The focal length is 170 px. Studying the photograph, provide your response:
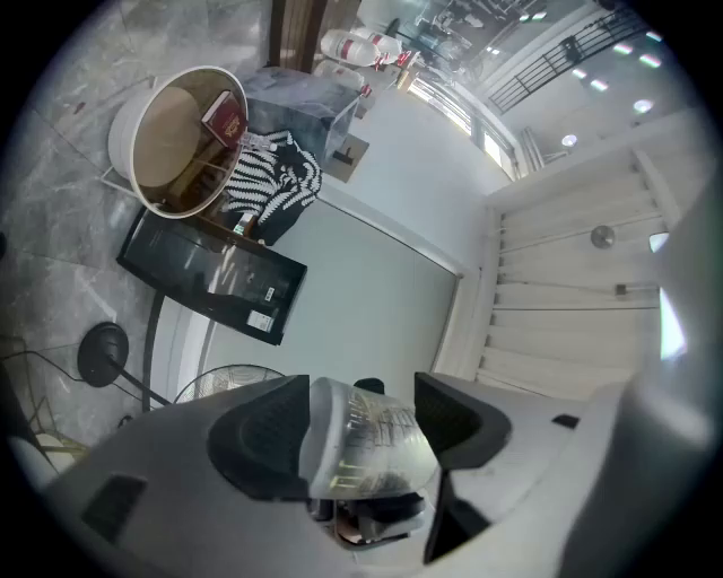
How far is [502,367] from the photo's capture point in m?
1.266

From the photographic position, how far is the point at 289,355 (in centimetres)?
122.3

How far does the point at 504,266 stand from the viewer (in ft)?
5.442

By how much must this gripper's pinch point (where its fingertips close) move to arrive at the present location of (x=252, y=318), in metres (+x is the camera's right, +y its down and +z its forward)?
(-0.488, 0.079, 0.545)

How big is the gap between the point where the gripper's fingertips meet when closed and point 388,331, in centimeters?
147.0

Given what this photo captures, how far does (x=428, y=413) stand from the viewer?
0.072m

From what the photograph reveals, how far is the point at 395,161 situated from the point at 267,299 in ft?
5.626

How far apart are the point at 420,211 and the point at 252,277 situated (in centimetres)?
150.3

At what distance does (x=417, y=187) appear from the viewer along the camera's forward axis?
1.527 m

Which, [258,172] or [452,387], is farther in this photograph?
[258,172]

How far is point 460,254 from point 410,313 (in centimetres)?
83.2

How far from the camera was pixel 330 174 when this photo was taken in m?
1.233

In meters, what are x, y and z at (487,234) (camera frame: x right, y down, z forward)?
(1.554, -0.682, 1.818)

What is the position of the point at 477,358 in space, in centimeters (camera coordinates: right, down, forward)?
(117.6, 72.9, 150.6)

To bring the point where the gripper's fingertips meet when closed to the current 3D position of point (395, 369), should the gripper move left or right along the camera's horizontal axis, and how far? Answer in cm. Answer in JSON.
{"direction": "right", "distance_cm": 29.8}

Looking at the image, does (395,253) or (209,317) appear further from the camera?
(395,253)

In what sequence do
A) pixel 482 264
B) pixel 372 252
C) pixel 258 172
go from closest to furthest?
pixel 258 172 → pixel 372 252 → pixel 482 264

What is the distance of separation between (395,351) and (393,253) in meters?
0.940

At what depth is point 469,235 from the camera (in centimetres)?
173.5

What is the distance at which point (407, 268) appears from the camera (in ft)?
5.418

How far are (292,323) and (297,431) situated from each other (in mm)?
1311

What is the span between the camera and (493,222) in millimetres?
1805

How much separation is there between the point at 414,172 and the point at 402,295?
4.230 ft

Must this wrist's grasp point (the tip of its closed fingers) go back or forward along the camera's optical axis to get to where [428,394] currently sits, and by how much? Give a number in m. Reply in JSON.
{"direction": "back", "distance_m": 0.036}

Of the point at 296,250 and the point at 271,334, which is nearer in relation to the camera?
the point at 271,334

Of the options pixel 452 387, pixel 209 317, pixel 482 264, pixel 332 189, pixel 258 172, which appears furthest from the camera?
pixel 482 264

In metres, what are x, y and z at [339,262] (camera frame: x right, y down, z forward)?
(-0.207, -0.221, 1.433)
